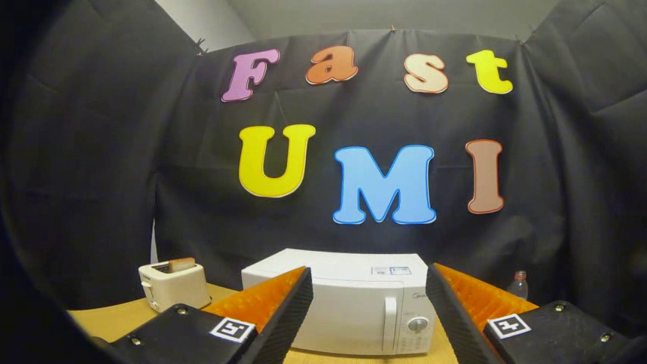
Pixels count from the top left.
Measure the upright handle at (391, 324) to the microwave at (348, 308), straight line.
About 9.0 cm

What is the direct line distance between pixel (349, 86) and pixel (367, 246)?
About 70.0 cm

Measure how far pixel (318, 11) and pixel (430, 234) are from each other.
About 237.7 cm

